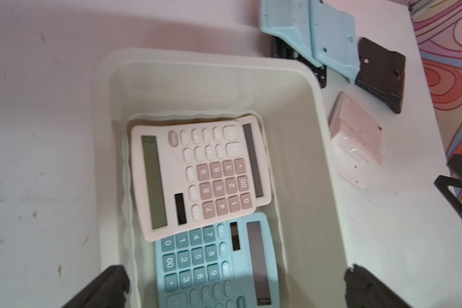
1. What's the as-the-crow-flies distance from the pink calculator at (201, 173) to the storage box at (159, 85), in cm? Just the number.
10.7
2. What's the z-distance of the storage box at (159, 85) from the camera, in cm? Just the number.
22.1
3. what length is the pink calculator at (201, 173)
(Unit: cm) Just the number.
16.9
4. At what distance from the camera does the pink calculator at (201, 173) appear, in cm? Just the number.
28.0
